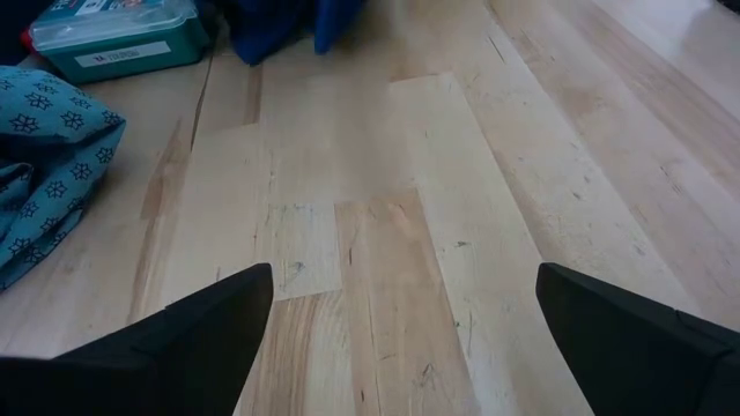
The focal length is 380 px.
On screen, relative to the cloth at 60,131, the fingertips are lower.
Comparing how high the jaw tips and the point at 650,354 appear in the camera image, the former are higher.
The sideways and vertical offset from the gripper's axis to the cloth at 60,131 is 172 mm left and 29 mm up.
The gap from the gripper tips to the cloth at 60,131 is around 199 mm.
